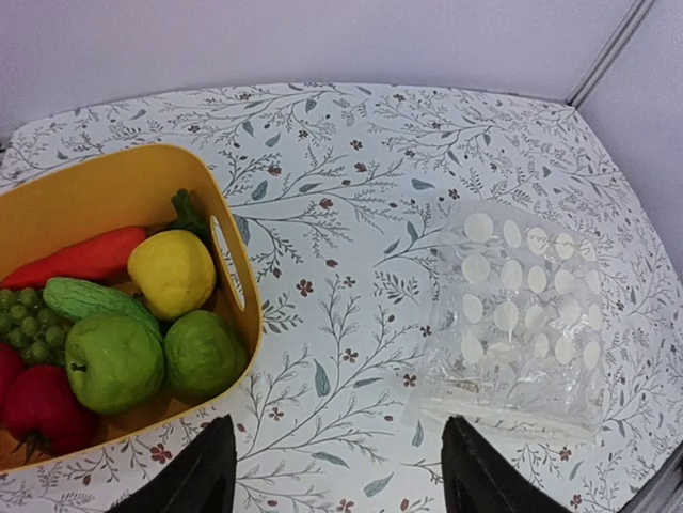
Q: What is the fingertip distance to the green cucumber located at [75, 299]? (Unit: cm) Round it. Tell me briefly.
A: About 28cm.
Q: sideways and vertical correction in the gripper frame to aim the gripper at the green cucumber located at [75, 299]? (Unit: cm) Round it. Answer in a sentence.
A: Shift 23cm to the left and 6cm down.
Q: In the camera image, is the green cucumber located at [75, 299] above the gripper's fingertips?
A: Yes.
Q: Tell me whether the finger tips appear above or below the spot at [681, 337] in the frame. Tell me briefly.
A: In the frame, the finger tips are below the spot at [681, 337].
